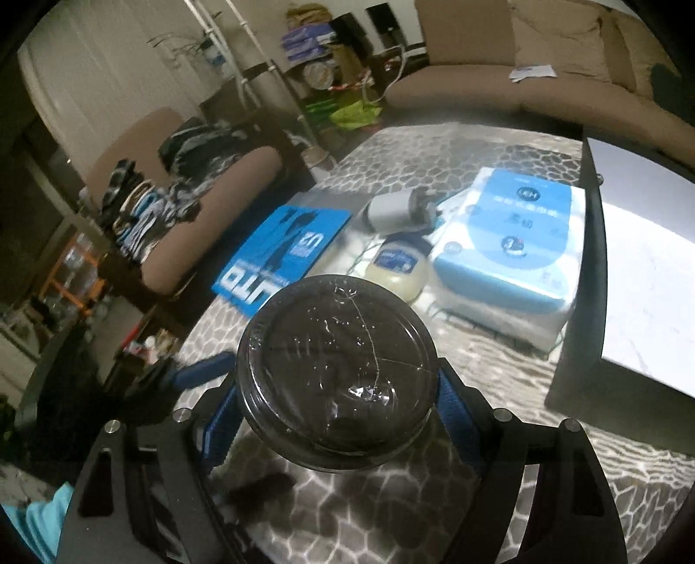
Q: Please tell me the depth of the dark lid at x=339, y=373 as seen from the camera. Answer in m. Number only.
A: 0.084
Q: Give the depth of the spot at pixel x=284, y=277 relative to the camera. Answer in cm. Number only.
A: 32.3
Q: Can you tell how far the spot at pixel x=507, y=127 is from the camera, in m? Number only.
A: 0.745
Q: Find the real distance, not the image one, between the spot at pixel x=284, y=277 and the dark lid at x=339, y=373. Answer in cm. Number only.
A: 25.2
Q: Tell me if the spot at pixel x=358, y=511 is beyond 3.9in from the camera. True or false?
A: True
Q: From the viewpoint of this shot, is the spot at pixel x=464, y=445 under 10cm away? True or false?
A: True
